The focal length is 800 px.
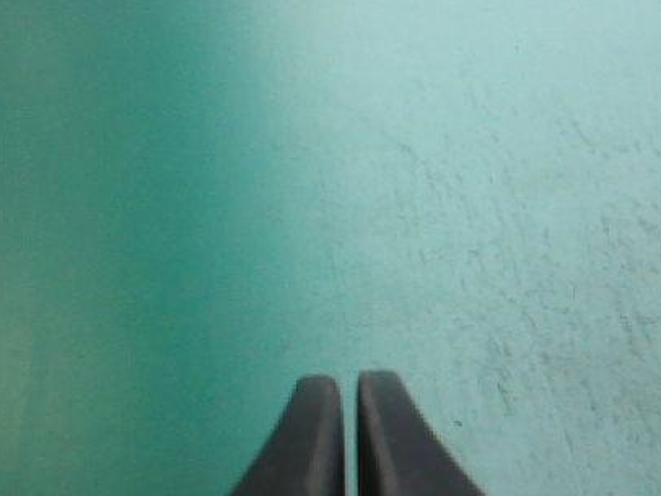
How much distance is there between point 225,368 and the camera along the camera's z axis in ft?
1.324

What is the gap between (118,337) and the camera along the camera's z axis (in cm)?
41.8

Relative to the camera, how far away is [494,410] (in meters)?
0.380

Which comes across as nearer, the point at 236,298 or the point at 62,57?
the point at 236,298

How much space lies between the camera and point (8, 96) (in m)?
0.529

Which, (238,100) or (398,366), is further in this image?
(238,100)

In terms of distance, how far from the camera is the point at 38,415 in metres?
0.398

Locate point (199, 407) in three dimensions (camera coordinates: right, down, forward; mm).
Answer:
(-63, 77, 393)

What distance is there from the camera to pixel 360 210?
17.85 inches

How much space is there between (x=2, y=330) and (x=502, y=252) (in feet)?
0.873

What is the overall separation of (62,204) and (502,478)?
288 mm

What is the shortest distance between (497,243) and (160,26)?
0.940ft

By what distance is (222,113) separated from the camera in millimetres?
505

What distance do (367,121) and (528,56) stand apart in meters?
0.116

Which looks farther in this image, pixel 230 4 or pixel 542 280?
pixel 230 4

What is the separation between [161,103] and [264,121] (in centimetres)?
7.0

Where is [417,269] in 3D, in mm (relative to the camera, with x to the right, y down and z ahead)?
(46, 11, 428)

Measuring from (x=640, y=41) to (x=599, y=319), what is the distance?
21.1 centimetres

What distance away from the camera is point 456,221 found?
444 mm

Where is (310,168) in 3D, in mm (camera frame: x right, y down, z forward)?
(-12, -47, 474)

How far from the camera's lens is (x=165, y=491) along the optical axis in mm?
370
